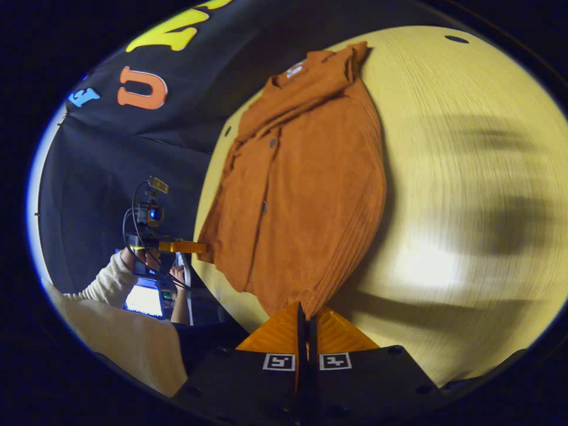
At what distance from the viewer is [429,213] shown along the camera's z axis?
0.11 m

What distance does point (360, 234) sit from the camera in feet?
0.44

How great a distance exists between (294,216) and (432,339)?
200 millimetres

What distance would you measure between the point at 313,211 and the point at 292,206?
3.5cm

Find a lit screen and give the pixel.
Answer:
[144, 300]

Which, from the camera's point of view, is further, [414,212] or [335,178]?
[335,178]

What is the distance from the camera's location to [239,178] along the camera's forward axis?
395 millimetres

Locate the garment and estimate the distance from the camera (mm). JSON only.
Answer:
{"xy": [301, 195], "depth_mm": 220}

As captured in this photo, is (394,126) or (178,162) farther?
(178,162)

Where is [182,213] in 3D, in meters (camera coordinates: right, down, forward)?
(-0.697, -0.002, 1.170)

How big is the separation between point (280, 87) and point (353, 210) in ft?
1.50

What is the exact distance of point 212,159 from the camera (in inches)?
30.07

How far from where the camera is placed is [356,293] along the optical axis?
0.15 metres

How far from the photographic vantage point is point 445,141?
10.8cm

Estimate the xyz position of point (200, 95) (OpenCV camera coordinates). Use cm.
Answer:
(-32.2, -47.9, 51.6)

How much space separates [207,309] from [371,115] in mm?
992

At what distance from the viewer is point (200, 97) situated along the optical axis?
0.53 meters

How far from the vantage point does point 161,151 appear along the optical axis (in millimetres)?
722

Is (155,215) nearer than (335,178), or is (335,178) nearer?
(335,178)
